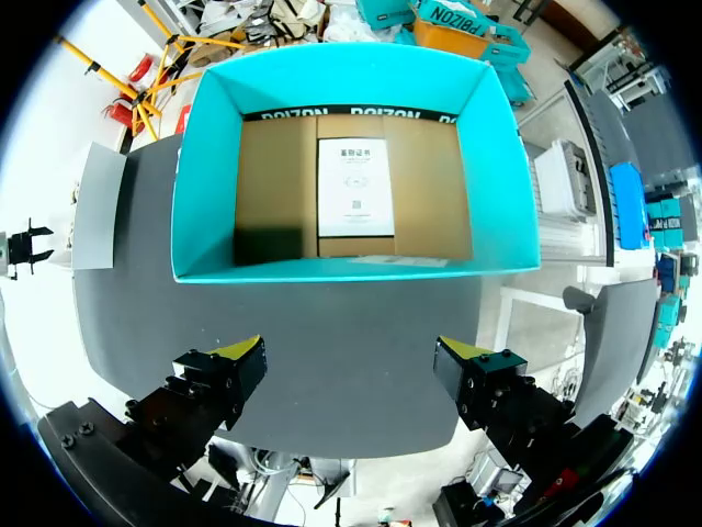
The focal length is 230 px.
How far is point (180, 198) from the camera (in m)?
0.199
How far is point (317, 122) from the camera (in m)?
0.341
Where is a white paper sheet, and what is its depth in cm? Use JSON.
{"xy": [353, 187], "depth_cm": 34.6}
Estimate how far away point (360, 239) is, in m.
0.348
